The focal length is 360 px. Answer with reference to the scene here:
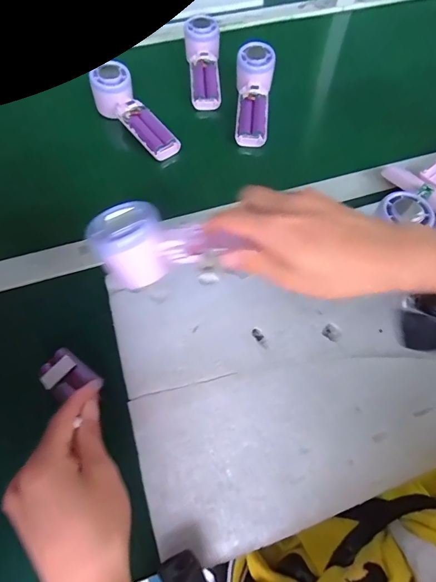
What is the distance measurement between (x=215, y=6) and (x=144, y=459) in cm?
77.7

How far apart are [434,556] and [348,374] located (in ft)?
0.470

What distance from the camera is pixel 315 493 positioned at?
30.3 centimetres

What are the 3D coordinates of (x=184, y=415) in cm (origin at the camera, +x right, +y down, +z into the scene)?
(-3.0, 11.4, 33.0)

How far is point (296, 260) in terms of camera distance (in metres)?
0.244

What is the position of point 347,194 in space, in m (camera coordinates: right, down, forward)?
(0.174, -0.130, 0.484)

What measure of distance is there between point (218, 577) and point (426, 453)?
304mm

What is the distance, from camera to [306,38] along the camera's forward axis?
2.291ft

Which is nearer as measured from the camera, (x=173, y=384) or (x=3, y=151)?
(x=173, y=384)

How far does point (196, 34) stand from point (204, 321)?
0.478 m

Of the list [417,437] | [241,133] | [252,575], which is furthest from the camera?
[241,133]

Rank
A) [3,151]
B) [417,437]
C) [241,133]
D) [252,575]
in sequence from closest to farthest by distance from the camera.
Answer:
1. [417,437]
2. [252,575]
3. [241,133]
4. [3,151]

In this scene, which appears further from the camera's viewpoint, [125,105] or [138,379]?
[125,105]

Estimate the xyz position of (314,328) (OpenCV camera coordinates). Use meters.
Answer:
(0.100, 0.038, 0.371)

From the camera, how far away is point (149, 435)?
0.323 metres

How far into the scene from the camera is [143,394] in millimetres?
337

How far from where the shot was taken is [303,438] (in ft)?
1.052

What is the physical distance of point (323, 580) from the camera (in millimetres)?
322

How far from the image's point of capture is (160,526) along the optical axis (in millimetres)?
293

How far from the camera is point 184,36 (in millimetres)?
584

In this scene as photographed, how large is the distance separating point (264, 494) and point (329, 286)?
186mm

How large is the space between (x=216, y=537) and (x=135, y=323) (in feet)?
0.662

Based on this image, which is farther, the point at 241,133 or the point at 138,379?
the point at 241,133
